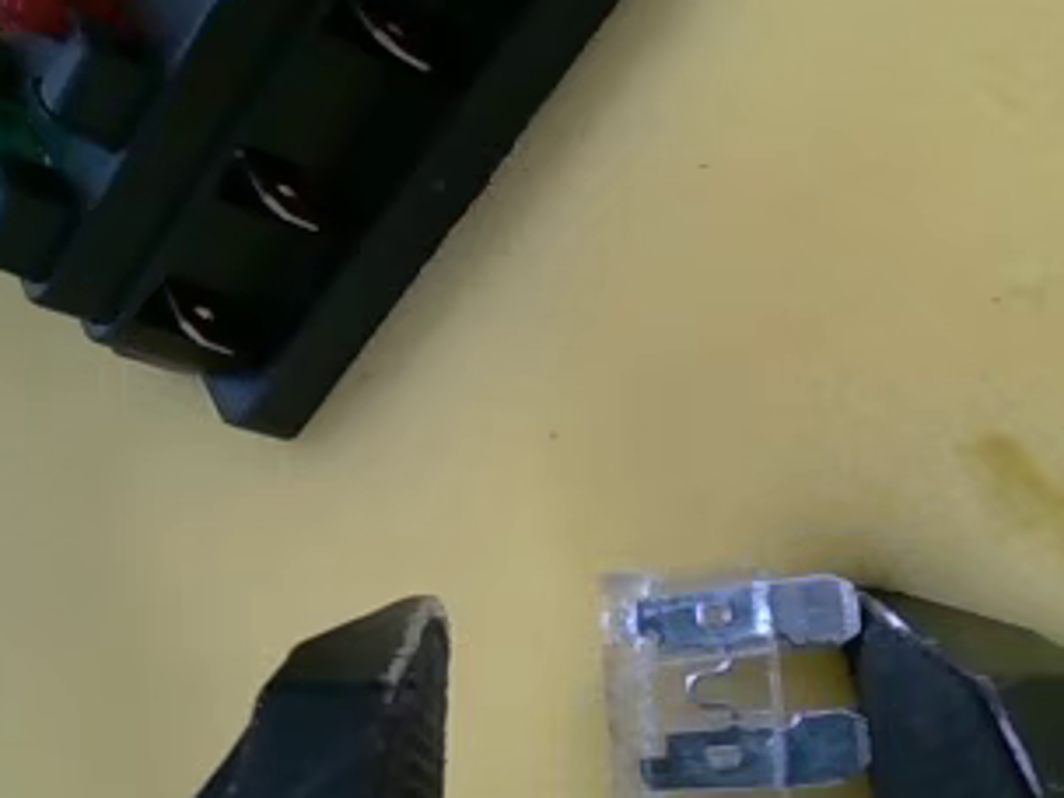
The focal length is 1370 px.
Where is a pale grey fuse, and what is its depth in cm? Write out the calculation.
Position in the image: (722, 694)
Opposite edges: (728, 578), (743, 795)
Apparent size = √((743 − 728)² + (795 − 578)²) = 218 px
Physical size ≈ 1.5 cm
Distance = focal length × physical size ÷ apparent size = 1370 × 1.5 ÷ 218 = 9.4 cm
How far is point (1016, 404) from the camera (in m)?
0.090
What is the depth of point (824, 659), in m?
0.098
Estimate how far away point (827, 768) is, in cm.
9.4
